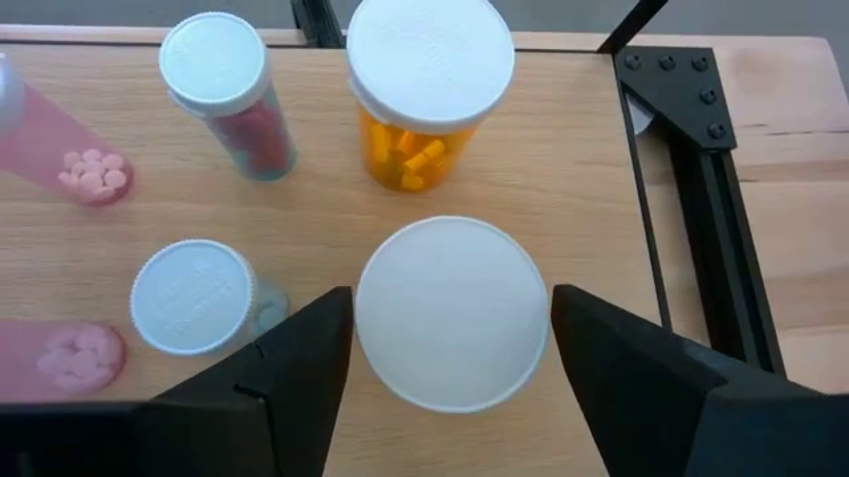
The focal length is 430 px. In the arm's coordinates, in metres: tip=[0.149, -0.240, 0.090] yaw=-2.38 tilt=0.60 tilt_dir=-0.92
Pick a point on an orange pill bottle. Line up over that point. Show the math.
Orange pill bottle: pixel (427, 98)
Going straight down, the gripper lands at: (464, 311)
Gap right in the picture ~ -0.010 m
Gap up in the picture ~ 0.053 m
Picture right, in the arm's axes = (cos(yaw), sin(yaw)) = (cos(-2.38), sin(-2.38)) = (-0.724, -0.690)
Picture up, in the arm's axes = (-sin(yaw), cos(yaw)) = (0.690, -0.724)
Move = gap right * picture right + gap up * picture up = -0.010 * (-0.724, -0.690) + 0.053 * (0.690, -0.724) = (0.044, -0.031) m
Goal = tip + move = (0.149, -0.240) + (0.044, -0.031) = (0.193, -0.271) m
Distance to move = sqrt(0.044**2 + (-0.031)**2) = 0.054 m
Lined up before the move (within 0.02 m)? 0.054 >= 0.02, so no
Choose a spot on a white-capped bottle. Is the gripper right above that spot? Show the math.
White-capped bottle: pixel (451, 314)
Going straight down, the gripper lands at: (464, 311)
Gap right in the picture ~ -0.006 m
Gap up in the picture ~ -0.002 m
Picture right, in the arm's axes = (cos(yaw), sin(yaw)) = (cos(-2.38), sin(-2.38)) = (-0.724, -0.690)
Picture up, in the arm's axes = (-sin(yaw), cos(yaw)) = (0.690, -0.724)
Move = gap right * picture right + gap up * picture up = -0.006 * (-0.724, -0.690) + (-0.002) * (0.690, -0.724) = (0.003, 0.006) m
Goal = tip + move = (0.149, -0.240) + (0.003, 0.006) = (0.152, -0.234) m
Distance to move = sqrt(0.003**2 + 0.006**2) = 0.007 m
Lined up (within 0.02 m)? 0.007 < 0.02, so yes
